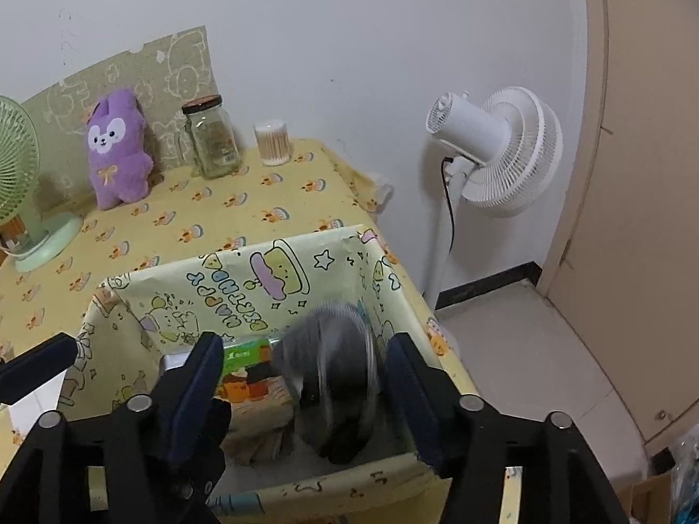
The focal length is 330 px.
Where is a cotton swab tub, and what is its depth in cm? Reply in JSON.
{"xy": [272, 141], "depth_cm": 53.2}
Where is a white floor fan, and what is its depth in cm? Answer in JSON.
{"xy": [502, 153], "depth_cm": 51.9}
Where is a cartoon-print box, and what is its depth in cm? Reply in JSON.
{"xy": [228, 279], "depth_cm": 21.2}
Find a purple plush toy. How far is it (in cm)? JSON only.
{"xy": [116, 147], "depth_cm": 49.2}
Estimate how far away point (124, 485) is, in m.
0.047
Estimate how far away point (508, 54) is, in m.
0.580
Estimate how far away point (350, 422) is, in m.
0.151
